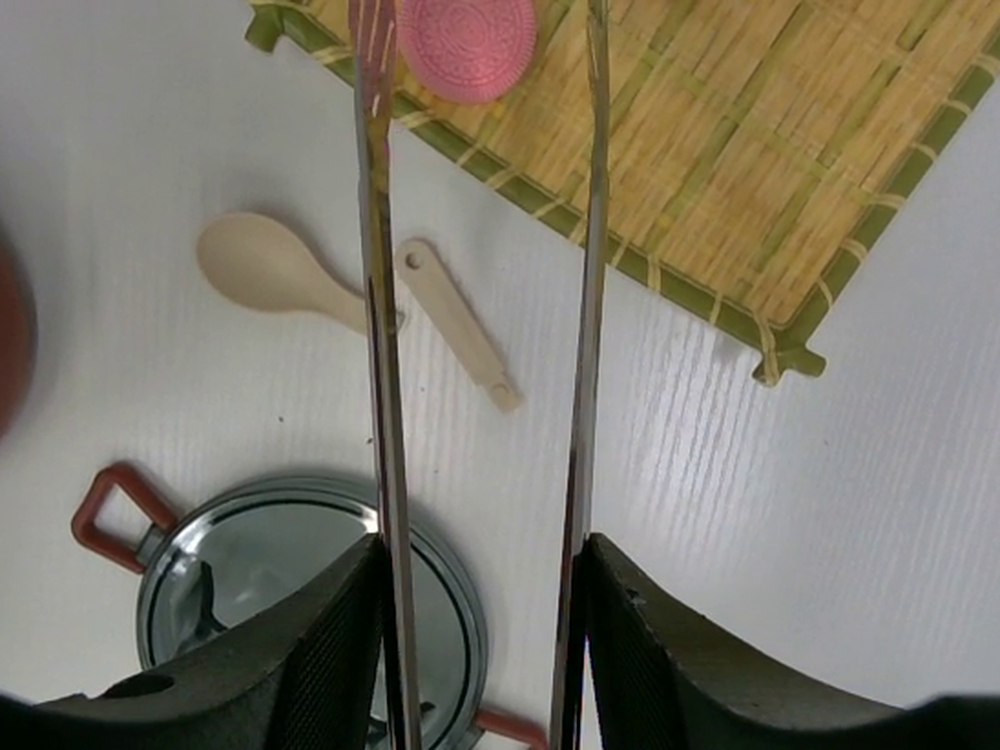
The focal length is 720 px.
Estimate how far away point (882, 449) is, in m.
0.271
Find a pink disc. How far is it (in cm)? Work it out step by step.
Location: (469, 50)
Edge pixels: (402, 52), (533, 52)
Size in pixels = 533 - 402 = 131 px
Actual size ≈ 4.3 cm
Distance from the camera = focal length × actual size / size in pixels = 720 × 4.3 / 131 = 23.6 cm
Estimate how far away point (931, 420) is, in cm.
26.7
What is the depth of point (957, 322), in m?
0.258
